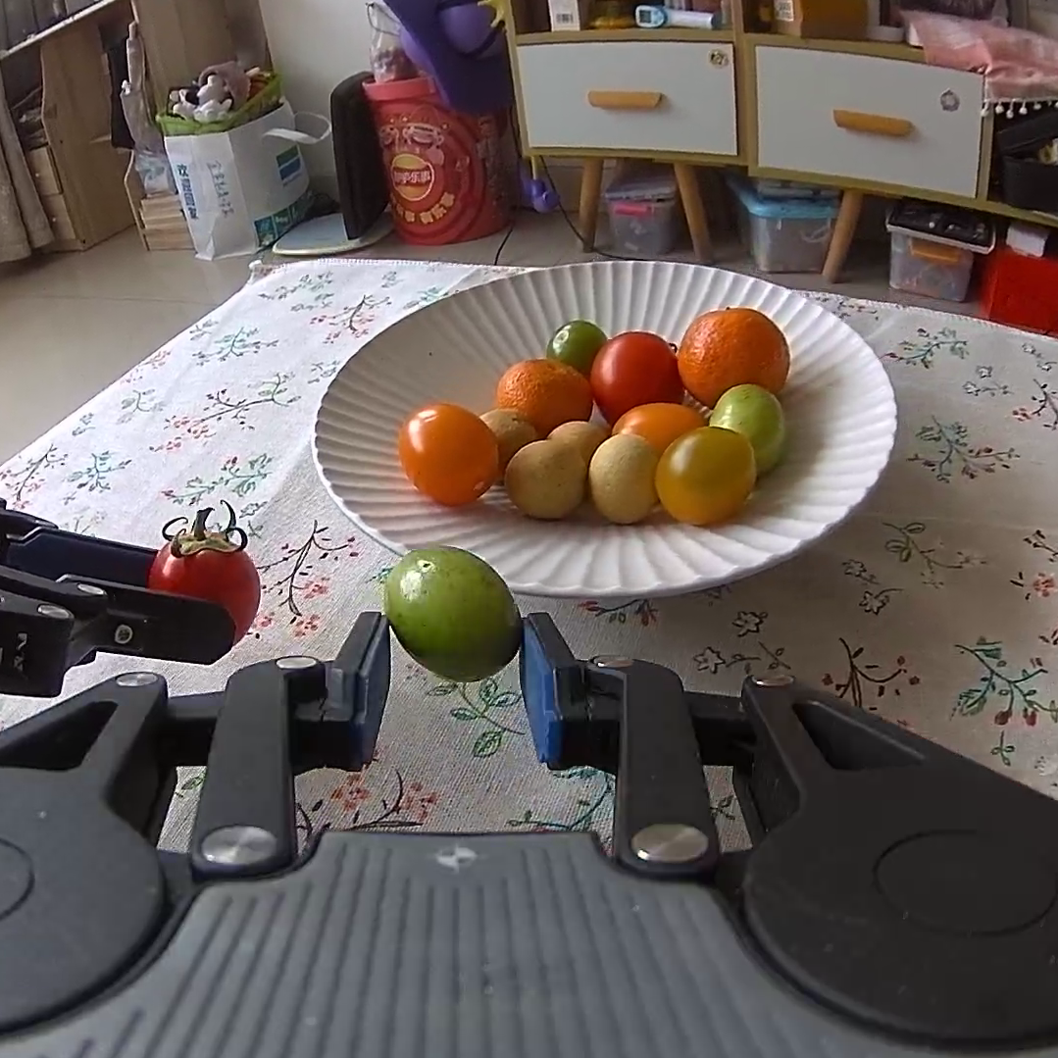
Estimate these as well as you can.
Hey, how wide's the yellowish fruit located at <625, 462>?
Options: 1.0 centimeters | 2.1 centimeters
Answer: 2.1 centimeters
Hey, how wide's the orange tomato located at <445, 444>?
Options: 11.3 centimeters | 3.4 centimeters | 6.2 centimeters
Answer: 3.4 centimeters
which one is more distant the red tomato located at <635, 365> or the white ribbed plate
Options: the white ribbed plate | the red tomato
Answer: the white ribbed plate
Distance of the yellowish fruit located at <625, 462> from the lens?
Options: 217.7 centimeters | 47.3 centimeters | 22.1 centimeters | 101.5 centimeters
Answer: 22.1 centimeters
